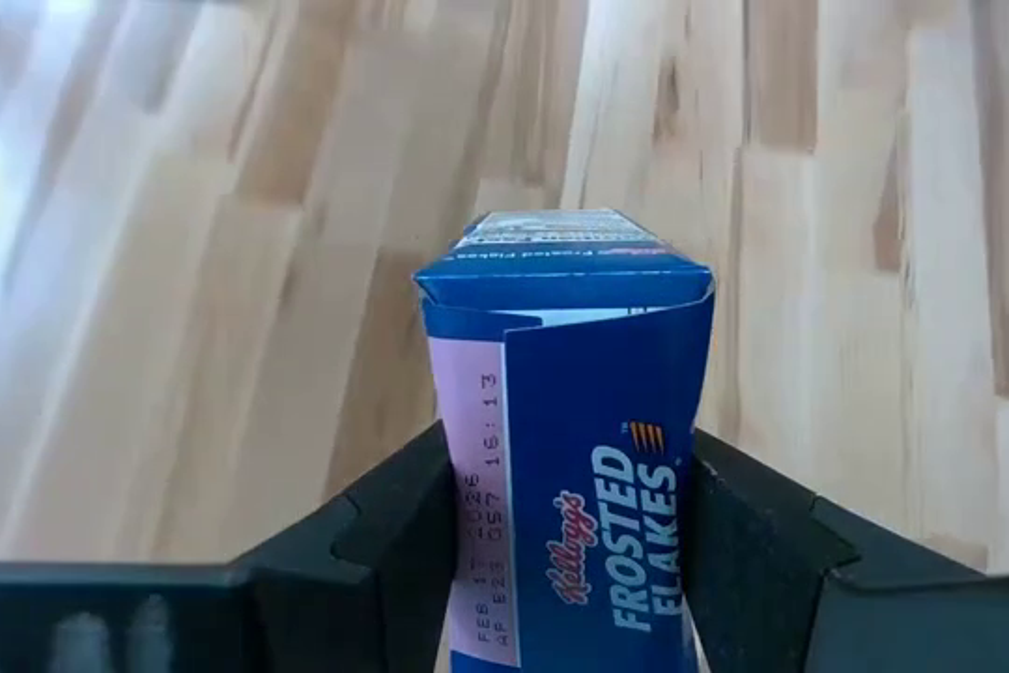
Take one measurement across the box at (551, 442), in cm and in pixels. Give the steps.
True size ≈ 3.4 cm
Opposite edges: (449, 442), (690, 442)
Size in the image = 690 - 449 = 241 px
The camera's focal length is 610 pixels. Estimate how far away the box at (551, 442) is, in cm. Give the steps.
Depth = focal length * true size / size in the image = 610 * 3.4 / 241 = 8.6 cm
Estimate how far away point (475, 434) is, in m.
0.086
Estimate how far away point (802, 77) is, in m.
0.339
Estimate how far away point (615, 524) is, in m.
0.087
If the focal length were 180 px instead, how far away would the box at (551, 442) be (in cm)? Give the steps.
Depth = focal length * true size / size in the image = 180 * 3.4 / 241 = 2.5 cm
